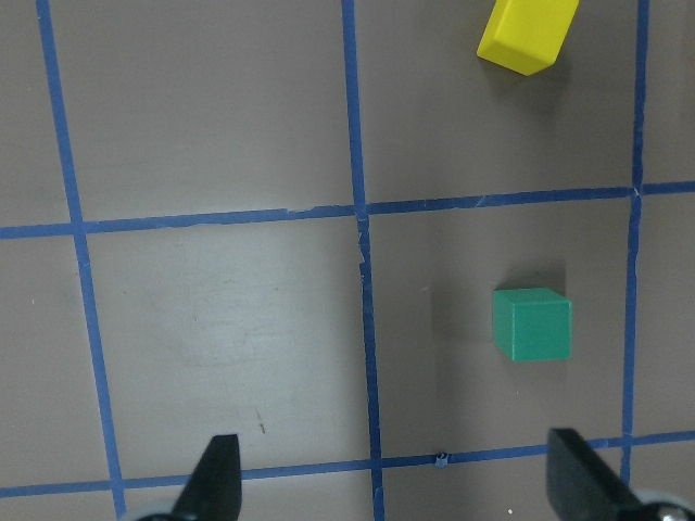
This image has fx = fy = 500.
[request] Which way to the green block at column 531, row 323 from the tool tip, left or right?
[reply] right
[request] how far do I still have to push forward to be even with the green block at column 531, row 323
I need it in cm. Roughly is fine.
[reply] ~24 centimeters
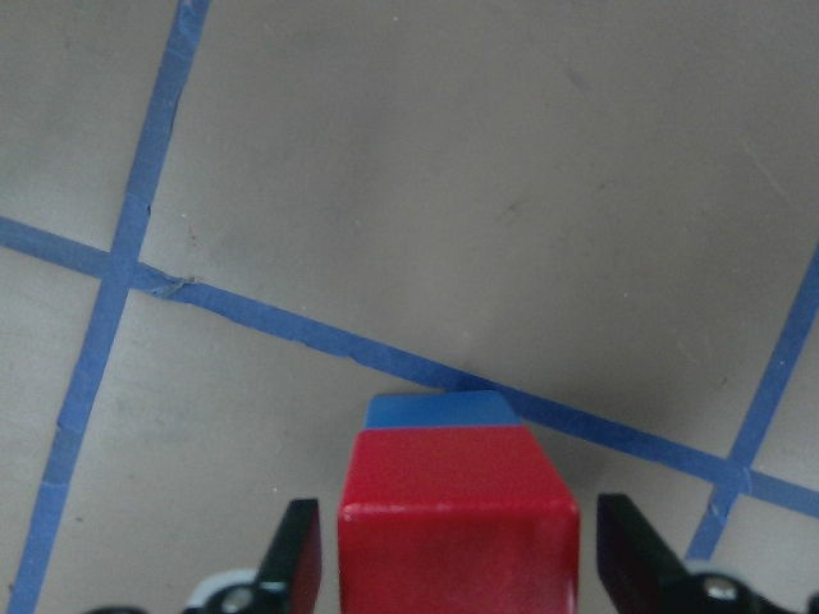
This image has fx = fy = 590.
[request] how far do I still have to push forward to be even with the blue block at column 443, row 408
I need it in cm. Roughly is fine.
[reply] ~4 centimeters
